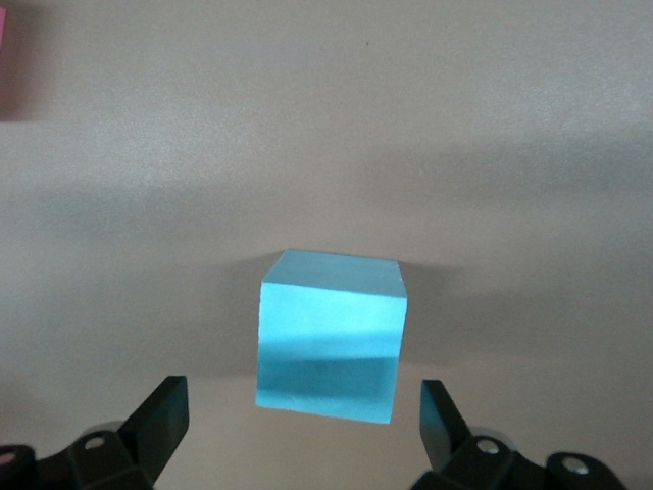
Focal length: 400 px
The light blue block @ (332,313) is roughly 6 centimetres across.
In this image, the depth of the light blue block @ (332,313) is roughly 16 centimetres.
